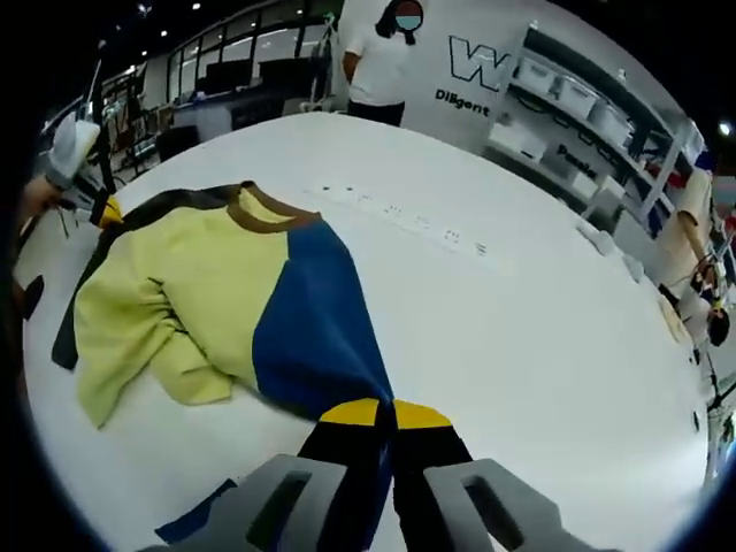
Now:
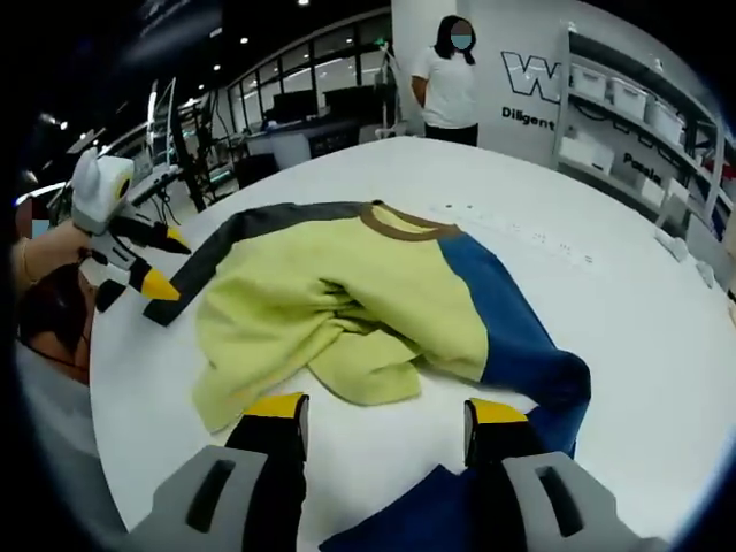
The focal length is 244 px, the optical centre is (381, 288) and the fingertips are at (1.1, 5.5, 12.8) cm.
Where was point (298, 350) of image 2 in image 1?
[139, 349]
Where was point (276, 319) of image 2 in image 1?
[123, 318]
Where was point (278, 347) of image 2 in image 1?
[120, 348]
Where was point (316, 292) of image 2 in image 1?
[150, 291]
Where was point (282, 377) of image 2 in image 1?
[130, 375]
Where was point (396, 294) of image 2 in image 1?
[205, 295]
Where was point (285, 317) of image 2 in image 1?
[128, 318]
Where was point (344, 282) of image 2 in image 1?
[168, 286]
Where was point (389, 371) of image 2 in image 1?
[200, 373]
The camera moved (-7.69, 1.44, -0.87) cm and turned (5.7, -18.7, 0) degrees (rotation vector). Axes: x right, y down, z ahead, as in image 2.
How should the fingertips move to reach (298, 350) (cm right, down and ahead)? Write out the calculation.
Match in image 1: (139, 349)
Lens distortion: too large to triangulate
Depth by eye ≈ 16.2 cm
Right of the camera ≈ -5.9 cm
Down from the camera ≈ 4.4 cm
From the fingertips = (right, down, depth) - fingertips = (-5.9, 4.4, 16.2) - (1.1, 5.5, 12.8) = (-7.0, -1.1, 3.4) cm
Between the fingers? no
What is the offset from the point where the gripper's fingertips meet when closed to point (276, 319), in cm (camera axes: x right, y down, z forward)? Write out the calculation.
Match in image 1: (123, 318)
Lens distortion: too large to triangulate
Depth by eye ≈ 16.0 cm
Right of the camera ≈ -7.4 cm
Down from the camera ≈ 2.2 cm
From the fingertips = (right, down, depth) - fingertips = (-7.4, 2.2, 16.0) - (1.1, 5.5, 12.8) = (-8.5, -3.3, 3.2) cm
Between the fingers? no
